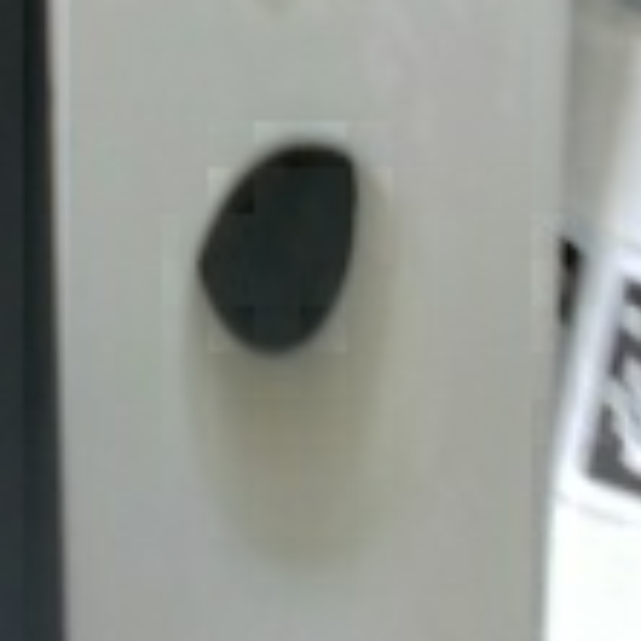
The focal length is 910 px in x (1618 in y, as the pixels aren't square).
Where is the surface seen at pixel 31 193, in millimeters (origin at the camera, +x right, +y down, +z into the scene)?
(-54, -13, 167)

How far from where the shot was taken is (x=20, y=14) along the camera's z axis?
16.2 centimetres

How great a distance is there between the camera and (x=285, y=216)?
0.175 m

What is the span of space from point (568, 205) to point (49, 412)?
0.098m

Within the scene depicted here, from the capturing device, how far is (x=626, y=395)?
157 mm

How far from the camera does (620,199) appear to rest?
15.2 cm

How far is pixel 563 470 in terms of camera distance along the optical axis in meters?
0.157

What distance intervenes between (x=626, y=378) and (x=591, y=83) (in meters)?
0.028

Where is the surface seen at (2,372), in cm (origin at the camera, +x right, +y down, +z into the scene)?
(-6.1, 0.6, 17.1)

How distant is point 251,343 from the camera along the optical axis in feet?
0.583

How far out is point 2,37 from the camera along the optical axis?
0.162 meters

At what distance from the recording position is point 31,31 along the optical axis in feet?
0.533

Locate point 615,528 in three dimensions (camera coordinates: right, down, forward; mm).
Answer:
(49, 19, 160)

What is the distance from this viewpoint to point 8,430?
172mm
